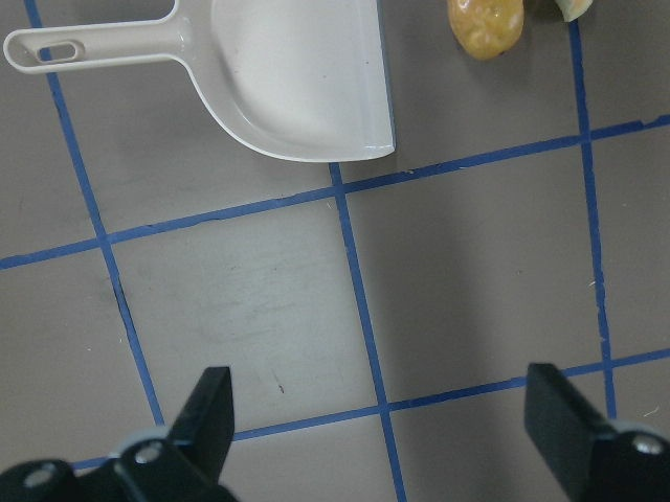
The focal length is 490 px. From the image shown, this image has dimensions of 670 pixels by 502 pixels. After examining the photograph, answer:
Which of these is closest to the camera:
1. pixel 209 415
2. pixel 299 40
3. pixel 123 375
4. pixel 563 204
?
pixel 209 415

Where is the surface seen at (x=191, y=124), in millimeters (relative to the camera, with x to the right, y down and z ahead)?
(-143, -118, 461)

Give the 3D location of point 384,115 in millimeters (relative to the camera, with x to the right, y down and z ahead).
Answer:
(38, -125, 452)

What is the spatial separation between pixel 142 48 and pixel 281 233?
0.198 m

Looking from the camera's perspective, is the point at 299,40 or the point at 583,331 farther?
the point at 583,331

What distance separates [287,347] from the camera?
0.506 meters

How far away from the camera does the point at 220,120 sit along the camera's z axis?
402mm

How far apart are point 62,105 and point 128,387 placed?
0.289 meters

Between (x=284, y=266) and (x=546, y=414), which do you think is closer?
(x=546, y=414)

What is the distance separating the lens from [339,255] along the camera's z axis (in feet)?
1.596

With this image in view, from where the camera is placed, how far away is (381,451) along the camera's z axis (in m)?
0.531

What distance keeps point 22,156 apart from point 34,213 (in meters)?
0.056

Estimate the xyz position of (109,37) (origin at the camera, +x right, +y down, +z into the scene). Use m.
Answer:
(-0.178, -0.162, 0.371)

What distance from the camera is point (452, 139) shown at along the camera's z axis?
46.3 centimetres

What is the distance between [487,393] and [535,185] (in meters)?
0.222

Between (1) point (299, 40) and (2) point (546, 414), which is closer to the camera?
(2) point (546, 414)

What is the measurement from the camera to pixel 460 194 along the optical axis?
1.555 ft

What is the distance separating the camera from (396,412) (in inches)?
20.55

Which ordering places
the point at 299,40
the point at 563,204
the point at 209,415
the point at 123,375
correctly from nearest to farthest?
the point at 209,415, the point at 299,40, the point at 563,204, the point at 123,375

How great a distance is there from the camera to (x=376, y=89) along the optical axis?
44.9 cm

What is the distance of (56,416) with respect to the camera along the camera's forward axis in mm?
523

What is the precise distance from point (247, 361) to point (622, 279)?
39.1 cm

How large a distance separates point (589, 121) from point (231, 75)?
337mm
